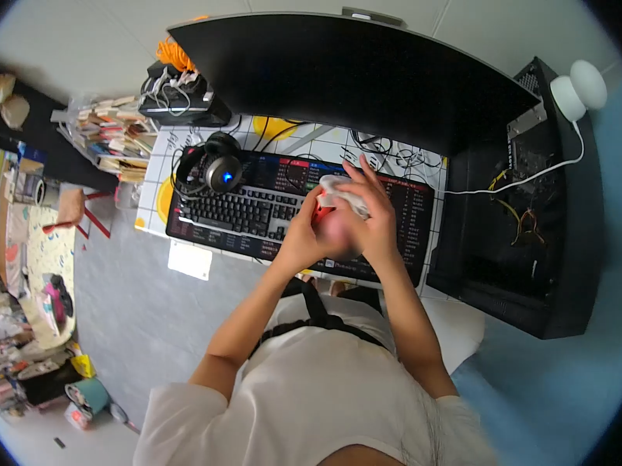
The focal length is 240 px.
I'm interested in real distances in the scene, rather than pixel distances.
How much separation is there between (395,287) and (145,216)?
2.588 ft

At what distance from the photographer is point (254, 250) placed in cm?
63.6

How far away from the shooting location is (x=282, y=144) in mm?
638

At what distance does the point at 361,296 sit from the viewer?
726mm

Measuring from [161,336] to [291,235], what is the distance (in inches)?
83.58

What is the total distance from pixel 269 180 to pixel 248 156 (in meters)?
0.089

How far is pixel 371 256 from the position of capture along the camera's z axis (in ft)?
1.019

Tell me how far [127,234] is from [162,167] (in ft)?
4.500

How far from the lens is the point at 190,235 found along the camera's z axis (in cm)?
65.5

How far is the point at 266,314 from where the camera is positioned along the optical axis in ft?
1.148

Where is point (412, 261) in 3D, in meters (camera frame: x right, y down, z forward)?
(0.273, 0.076, 0.599)

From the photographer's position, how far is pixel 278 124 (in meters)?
0.637

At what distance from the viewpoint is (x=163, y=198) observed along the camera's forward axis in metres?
0.665

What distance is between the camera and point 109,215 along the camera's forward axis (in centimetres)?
164.2

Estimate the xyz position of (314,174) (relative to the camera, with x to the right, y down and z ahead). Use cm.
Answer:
(0.9, -15.5, 62.1)

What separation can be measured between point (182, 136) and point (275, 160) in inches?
13.67

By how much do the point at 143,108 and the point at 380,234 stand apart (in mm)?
789

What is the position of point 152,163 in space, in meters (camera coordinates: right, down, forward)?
(-0.556, -0.245, 0.681)
